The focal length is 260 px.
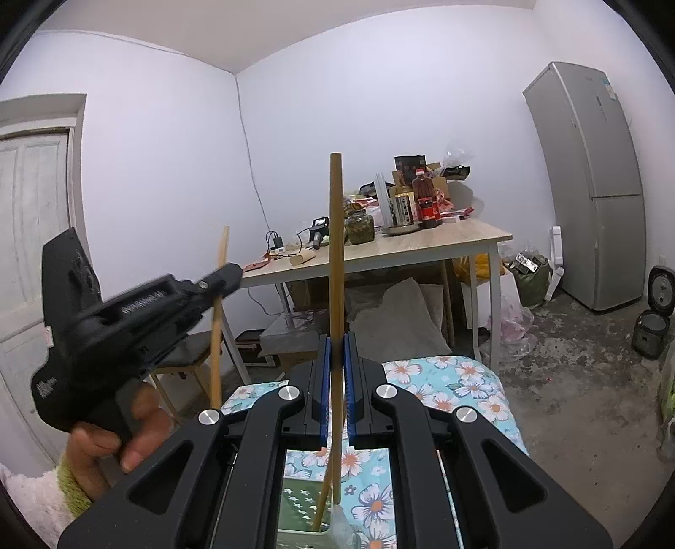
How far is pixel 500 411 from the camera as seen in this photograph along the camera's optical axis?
12.97 inches

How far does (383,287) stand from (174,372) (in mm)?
1300

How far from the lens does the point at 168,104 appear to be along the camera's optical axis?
136.2cm

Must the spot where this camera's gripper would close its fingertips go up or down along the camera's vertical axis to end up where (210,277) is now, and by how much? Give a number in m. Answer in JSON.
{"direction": "up", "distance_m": 0.038}

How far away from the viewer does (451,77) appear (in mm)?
1476

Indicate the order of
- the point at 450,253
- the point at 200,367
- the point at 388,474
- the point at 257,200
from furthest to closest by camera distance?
the point at 257,200
the point at 200,367
the point at 450,253
the point at 388,474

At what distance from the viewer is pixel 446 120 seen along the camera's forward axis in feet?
5.316

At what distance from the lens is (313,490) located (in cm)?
18.1

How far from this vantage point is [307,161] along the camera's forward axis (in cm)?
209.6

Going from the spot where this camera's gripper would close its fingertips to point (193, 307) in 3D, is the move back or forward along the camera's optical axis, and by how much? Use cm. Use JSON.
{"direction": "forward", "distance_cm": 3.0}

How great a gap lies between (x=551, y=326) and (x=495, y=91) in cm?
182.9

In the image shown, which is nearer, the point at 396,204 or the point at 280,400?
the point at 280,400

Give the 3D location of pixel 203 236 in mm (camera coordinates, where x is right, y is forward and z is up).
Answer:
(-965, 1720, 316)

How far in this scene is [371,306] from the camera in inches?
52.59

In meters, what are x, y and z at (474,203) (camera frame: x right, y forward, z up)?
(1.083, 1.745, 0.588)

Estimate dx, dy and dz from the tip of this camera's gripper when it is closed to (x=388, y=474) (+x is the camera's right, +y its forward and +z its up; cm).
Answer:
(7.5, 15.6, -23.8)

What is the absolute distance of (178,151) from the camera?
4.923ft

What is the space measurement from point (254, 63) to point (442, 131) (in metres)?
2.084

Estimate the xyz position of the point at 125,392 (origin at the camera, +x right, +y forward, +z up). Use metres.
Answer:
(-0.119, 0.102, -0.064)

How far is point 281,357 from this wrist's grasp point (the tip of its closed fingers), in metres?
1.157

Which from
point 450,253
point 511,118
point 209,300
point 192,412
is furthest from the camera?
point 511,118

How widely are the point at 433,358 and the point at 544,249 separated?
6.270ft

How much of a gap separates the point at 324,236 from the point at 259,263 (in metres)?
0.369

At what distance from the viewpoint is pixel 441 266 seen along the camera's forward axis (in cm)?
159.3

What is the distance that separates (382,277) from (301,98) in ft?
5.749

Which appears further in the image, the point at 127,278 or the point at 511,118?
the point at 511,118

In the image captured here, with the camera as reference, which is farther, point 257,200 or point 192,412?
point 257,200
